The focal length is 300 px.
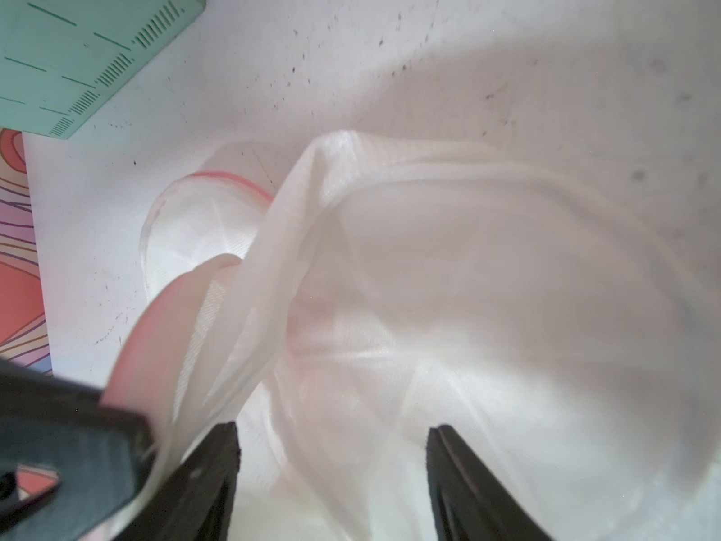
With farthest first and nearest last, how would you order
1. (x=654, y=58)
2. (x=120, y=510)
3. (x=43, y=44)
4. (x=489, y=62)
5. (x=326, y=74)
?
(x=43, y=44), (x=326, y=74), (x=489, y=62), (x=654, y=58), (x=120, y=510)

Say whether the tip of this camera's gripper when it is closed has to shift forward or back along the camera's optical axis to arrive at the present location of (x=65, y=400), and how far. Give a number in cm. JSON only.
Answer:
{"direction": "back", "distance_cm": 2.8}

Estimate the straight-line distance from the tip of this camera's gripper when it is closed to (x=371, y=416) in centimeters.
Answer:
8.0

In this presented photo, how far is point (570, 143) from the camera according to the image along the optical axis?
11.5 cm

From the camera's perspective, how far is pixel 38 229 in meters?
0.479

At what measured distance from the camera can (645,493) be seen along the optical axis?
0.114 m

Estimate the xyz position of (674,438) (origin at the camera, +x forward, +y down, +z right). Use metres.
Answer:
(0.109, 0.052, 0.104)

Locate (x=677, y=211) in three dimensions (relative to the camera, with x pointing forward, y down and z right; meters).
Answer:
(0.104, -0.018, 0.100)

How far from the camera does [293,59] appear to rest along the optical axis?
173 millimetres

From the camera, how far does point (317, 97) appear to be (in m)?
0.166

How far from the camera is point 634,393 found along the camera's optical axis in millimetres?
114

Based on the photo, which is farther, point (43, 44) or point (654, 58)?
point (43, 44)

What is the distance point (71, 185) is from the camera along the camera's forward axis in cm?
37.9

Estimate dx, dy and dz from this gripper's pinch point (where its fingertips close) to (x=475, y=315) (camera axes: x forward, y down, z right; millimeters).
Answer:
(42, -32, 56)

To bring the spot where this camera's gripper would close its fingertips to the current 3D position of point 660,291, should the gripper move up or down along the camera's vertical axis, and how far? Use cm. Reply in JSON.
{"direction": "up", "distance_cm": 4.4}

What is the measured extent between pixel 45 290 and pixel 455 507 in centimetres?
70.5

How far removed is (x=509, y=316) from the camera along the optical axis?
0.429 feet

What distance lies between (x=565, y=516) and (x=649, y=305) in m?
0.084

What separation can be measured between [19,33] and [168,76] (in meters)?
0.101

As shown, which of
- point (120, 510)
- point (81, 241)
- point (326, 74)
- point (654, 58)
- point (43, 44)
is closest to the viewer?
point (120, 510)

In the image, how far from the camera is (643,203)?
107 millimetres

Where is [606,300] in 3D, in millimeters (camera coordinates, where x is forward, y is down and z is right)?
(115, 10, 87)

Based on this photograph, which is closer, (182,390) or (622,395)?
(182,390)

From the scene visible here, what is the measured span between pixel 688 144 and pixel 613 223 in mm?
27

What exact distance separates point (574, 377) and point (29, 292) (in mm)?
795

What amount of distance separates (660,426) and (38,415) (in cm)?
18.2

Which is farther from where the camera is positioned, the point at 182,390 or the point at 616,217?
the point at 616,217
